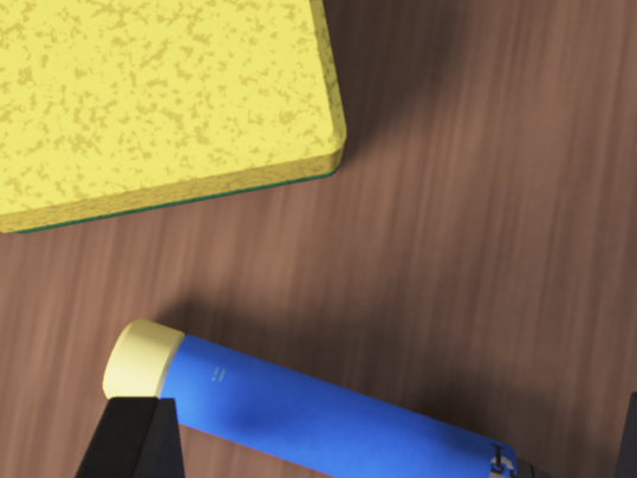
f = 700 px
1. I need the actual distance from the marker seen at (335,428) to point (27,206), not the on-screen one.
about 58 mm
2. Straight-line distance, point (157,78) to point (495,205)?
about 66 mm
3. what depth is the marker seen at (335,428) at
about 114 mm
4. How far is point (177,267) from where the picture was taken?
about 129 mm
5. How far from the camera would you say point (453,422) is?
about 128 mm
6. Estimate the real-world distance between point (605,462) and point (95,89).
about 109 mm
